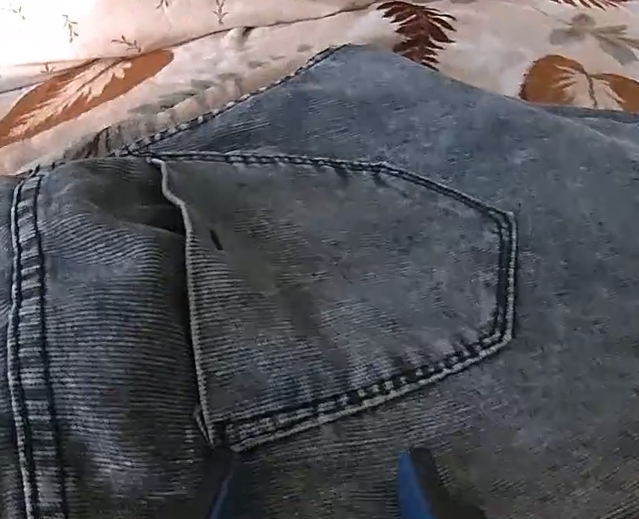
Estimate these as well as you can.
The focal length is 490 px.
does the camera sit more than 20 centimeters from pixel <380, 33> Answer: yes
